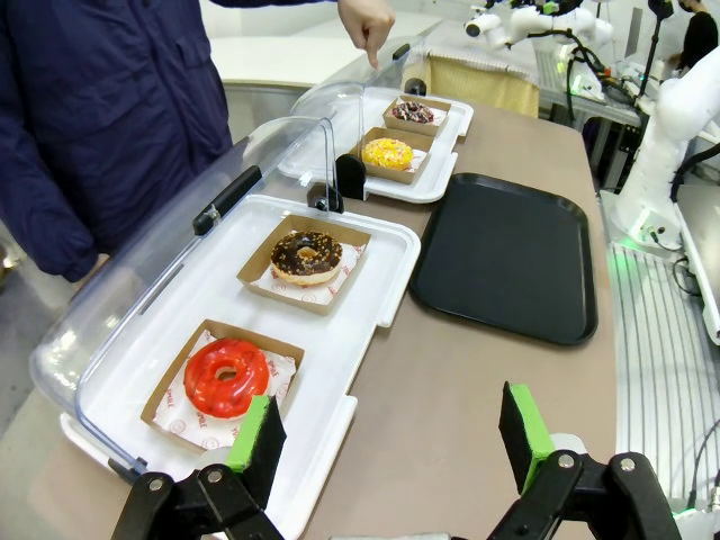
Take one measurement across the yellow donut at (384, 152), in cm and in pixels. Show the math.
True span: about 8.8 cm
Edge pixels: (364, 149), (411, 157)
Span in pixels = sqrt((411 - 364)^2 + (157 - 149)^2) = 48 px
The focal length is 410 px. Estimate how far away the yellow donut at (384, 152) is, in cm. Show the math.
Depth = focal length * true span / span in pixels = 410 * 8.8 / 48 = 75.2 cm
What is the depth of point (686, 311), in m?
0.671
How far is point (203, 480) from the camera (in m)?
0.092
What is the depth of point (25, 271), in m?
1.802
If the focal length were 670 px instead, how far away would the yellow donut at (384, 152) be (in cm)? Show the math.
Depth = focal length * true span / span in pixels = 670 * 8.8 / 48 = 122.8 cm
